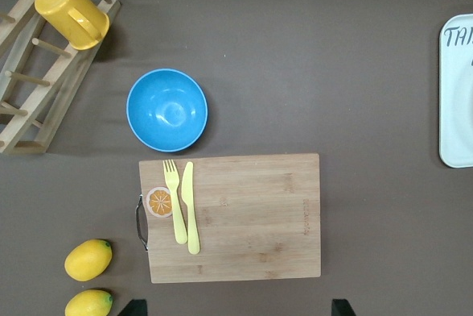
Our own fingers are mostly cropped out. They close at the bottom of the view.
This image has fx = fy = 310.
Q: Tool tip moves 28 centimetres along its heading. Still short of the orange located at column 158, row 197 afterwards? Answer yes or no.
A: yes
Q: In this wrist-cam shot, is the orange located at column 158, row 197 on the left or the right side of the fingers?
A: left
